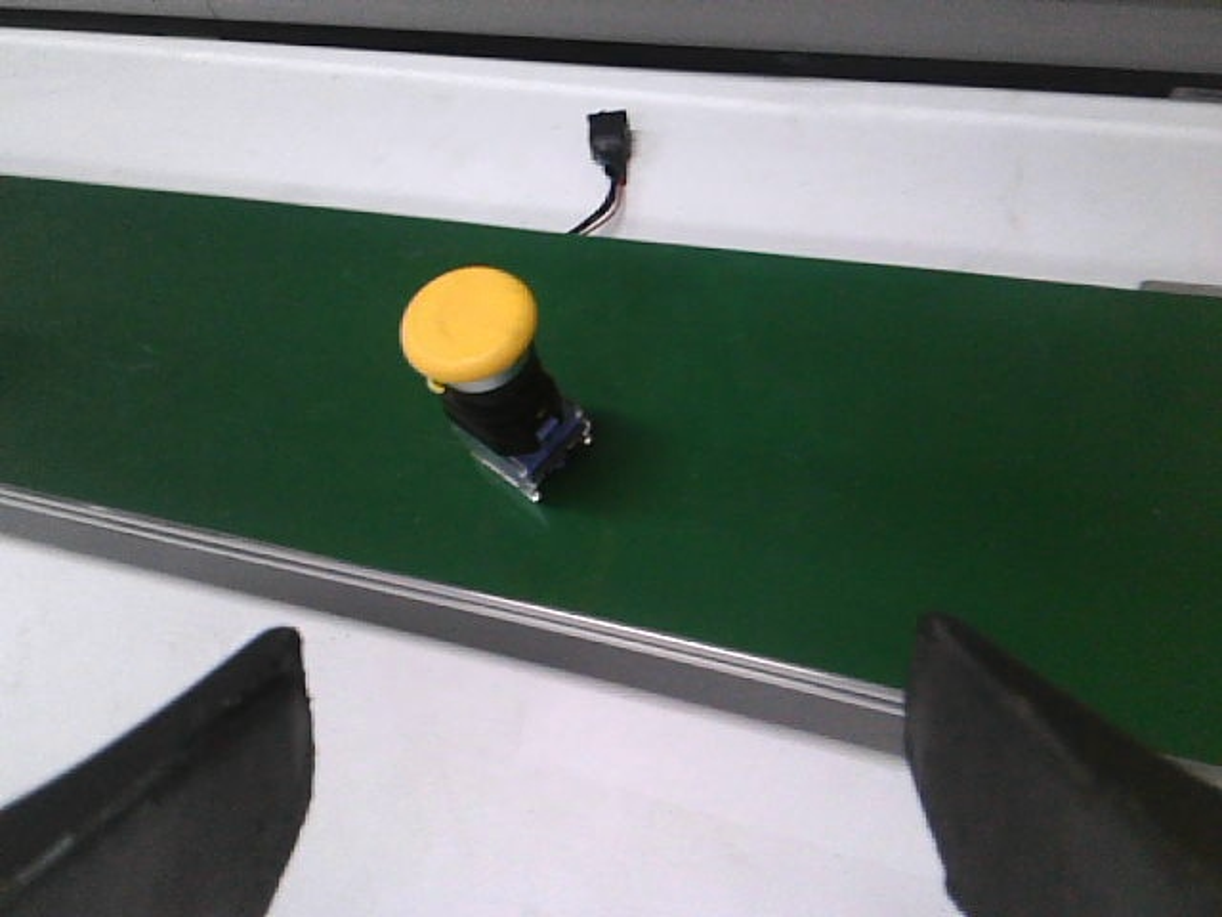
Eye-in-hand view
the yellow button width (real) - 3.4 cm
